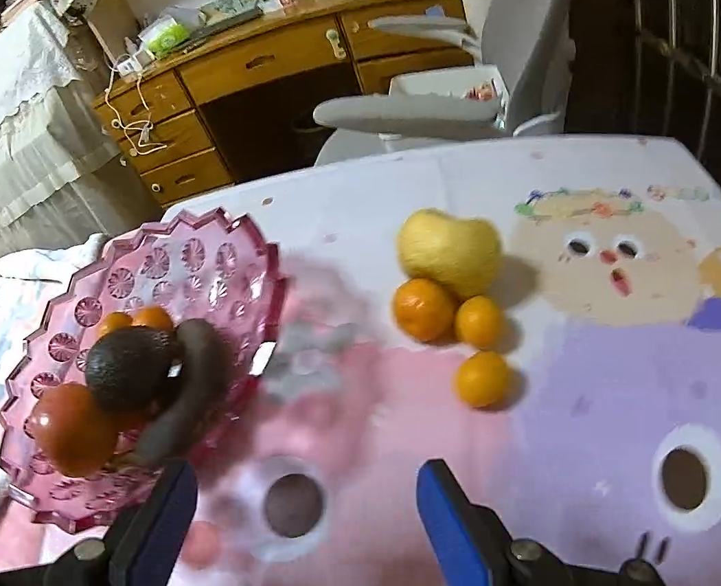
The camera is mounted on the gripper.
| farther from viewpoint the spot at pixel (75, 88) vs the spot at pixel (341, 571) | spot at pixel (75, 88) |
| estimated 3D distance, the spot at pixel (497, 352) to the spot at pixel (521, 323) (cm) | 3.0 |
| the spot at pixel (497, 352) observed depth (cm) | 26.8 |
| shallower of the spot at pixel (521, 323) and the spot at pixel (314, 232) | spot at pixel (521, 323) |
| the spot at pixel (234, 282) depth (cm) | 31.9 |
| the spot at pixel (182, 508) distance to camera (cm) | 9.1 |
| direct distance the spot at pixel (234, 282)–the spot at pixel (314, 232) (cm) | 10.5 |
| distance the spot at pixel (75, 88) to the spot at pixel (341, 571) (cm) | 162.2 |
